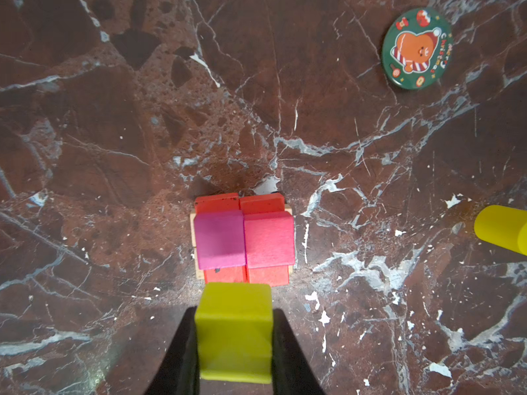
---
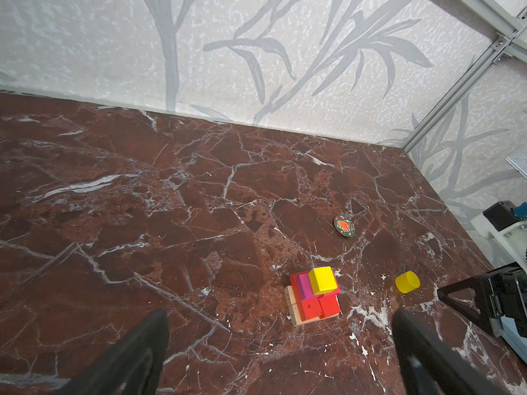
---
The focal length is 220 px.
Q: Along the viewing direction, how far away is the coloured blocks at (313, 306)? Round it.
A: Around 0.31 m.
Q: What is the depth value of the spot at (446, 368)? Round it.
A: Around 0.06 m.
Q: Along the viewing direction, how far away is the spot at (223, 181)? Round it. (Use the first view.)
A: Around 0.17 m.
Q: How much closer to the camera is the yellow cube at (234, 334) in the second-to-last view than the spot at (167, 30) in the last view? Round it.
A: 0.34 m.
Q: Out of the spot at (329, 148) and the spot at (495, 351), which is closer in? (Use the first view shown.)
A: The spot at (329, 148).
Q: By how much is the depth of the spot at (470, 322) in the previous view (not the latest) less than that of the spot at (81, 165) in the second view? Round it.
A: 0.14 m.
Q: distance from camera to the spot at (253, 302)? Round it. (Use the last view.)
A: Around 0.32 m.
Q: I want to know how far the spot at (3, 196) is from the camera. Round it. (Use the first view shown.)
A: Around 0.15 m.
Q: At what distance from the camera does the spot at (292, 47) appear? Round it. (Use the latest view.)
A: Around 0.48 m.
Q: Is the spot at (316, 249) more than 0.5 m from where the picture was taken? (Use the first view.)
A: No.
